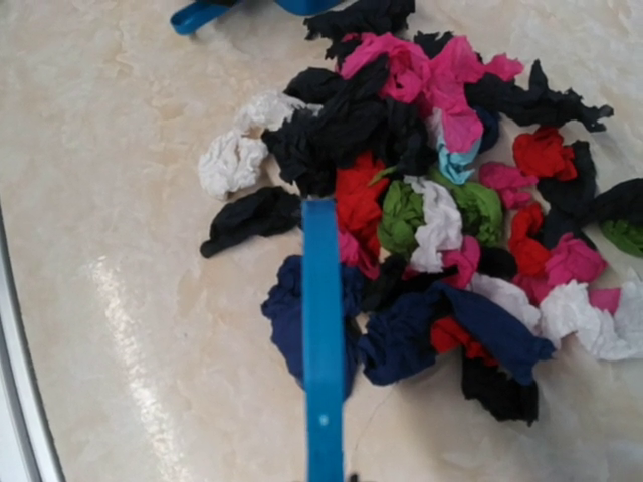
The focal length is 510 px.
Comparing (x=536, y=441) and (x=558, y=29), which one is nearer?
(x=536, y=441)

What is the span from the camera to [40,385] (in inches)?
11.17

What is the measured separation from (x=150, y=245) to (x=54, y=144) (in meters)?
0.120

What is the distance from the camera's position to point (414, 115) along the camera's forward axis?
0.276m

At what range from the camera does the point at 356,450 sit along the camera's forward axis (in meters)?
0.260

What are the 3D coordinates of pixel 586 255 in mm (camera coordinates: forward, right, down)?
(260, 147, 8)

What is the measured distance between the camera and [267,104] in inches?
12.41

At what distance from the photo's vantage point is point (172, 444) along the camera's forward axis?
0.267 meters

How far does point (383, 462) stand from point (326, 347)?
18.6 centimetres

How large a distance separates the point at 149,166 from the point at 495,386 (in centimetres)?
25.3

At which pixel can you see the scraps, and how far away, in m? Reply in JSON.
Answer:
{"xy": [432, 201], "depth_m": 0.268}

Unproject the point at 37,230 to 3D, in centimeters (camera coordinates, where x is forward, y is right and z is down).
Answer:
(32.2, -18.9, -0.7)

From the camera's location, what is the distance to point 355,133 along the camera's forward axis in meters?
0.280

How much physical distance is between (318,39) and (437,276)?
8.03 inches

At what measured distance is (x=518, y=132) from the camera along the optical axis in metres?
0.322

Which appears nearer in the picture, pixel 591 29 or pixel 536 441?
pixel 536 441

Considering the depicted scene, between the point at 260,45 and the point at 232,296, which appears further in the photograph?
the point at 260,45

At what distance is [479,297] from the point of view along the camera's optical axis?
0.790 feet

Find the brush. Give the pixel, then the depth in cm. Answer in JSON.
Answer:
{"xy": [322, 340], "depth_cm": 10.2}
